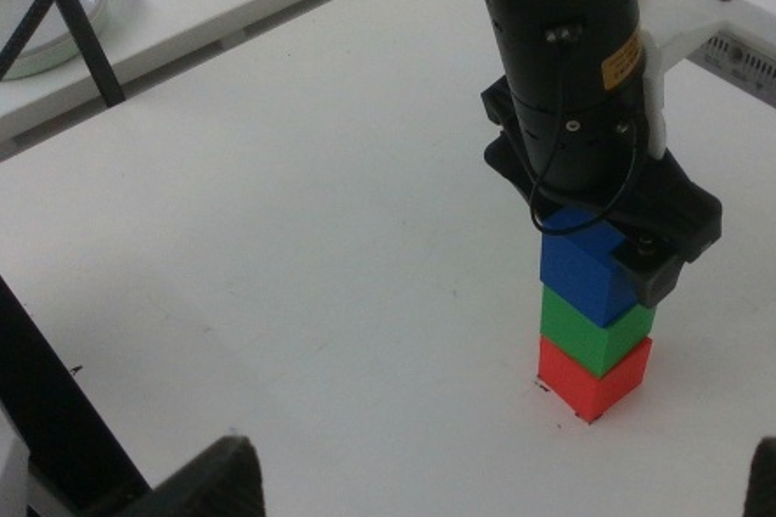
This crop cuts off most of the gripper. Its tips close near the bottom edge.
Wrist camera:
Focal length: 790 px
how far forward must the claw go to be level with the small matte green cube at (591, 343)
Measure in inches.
12.4in
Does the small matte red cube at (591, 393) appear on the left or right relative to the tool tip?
right
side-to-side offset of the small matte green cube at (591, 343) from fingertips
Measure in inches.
2.6in right
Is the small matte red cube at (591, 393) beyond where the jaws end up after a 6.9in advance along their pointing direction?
yes
